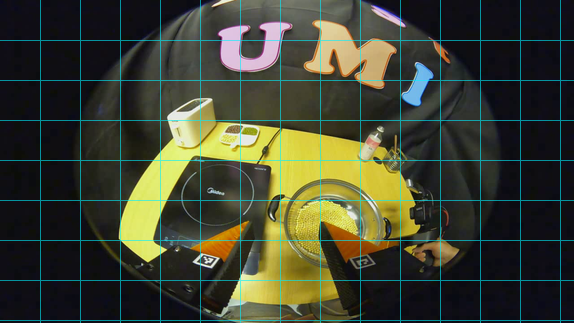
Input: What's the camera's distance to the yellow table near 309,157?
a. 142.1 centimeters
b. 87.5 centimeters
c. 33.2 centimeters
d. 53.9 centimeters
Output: d
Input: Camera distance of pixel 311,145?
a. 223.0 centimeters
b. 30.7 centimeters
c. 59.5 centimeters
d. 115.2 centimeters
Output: c
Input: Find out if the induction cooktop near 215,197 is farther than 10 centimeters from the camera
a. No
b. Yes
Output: b
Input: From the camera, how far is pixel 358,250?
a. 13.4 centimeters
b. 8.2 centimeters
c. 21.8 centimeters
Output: b
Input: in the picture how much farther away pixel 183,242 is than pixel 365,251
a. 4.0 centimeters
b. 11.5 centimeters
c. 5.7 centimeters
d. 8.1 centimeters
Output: b
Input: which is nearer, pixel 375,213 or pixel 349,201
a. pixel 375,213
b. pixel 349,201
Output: a
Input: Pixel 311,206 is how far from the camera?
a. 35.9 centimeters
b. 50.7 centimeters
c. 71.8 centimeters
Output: a
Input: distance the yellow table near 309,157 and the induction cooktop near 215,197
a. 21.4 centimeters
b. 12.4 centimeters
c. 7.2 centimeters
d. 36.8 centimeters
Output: d
